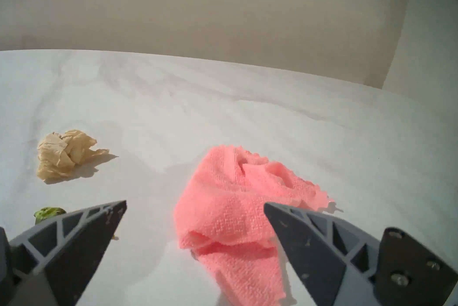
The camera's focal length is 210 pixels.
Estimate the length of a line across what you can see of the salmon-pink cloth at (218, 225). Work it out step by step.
Physical size: about 9.2 cm
Endpoints: (176, 205), (277, 254)
Size in the image = sqrt((277 - 176)^2 + (254 - 205)^2) = 112 px
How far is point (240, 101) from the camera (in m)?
0.423
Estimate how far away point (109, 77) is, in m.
0.476
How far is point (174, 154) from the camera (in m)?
0.261
